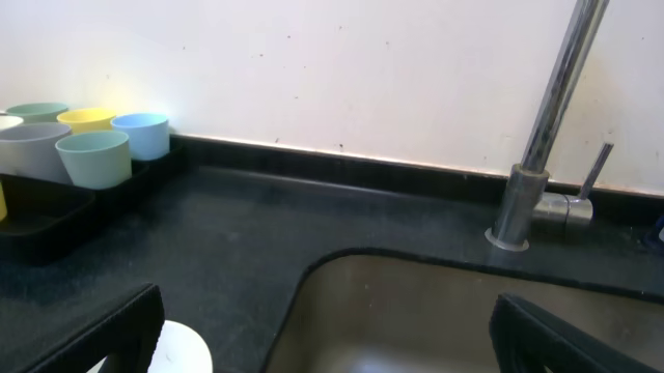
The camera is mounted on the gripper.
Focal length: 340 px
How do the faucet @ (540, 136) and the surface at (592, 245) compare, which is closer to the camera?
That's the faucet @ (540, 136).
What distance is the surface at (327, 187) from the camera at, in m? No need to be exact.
0.50 m or so.
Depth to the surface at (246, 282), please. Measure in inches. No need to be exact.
The surface at (246, 282) sits about 13 in away.
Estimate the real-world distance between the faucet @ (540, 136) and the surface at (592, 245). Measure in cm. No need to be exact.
16 cm
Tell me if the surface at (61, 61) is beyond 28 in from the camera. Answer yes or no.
No.
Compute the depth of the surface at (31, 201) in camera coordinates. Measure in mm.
About 401 mm.
